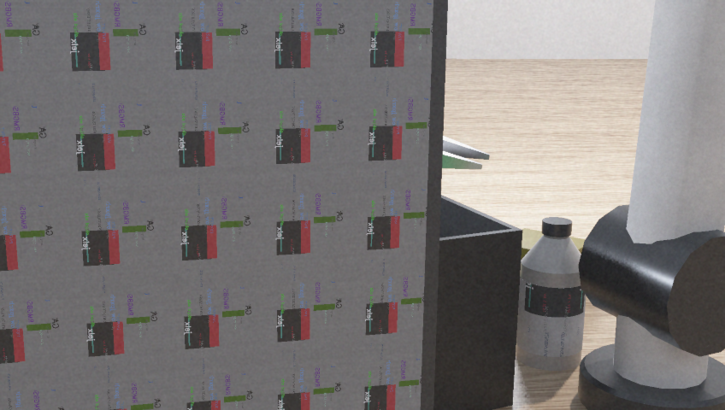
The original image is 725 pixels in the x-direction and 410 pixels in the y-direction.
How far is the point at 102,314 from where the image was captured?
1.853 feet

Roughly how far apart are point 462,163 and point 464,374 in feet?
1.47

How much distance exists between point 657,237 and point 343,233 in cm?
37.8

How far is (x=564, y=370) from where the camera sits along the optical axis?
1.00 meters

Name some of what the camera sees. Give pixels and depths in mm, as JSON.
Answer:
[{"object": "bottle", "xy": [551, 301], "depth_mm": 983}]

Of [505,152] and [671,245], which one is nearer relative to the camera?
[671,245]

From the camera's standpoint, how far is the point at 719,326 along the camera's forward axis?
857 mm

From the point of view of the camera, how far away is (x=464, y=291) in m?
0.87

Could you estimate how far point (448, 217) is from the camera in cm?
98.3

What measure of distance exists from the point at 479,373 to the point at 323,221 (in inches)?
14.47

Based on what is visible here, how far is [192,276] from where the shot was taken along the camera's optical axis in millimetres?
572

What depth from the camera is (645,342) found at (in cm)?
87.7

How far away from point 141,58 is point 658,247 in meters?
0.50

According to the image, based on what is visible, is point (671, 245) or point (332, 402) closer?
point (332, 402)

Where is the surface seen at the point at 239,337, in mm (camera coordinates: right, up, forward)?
(-73, -79, 588)

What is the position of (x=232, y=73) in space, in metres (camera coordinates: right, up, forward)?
(-0.072, 0.073, 0.549)

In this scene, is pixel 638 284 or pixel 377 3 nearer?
pixel 377 3

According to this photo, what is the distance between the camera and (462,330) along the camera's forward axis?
87.6 centimetres
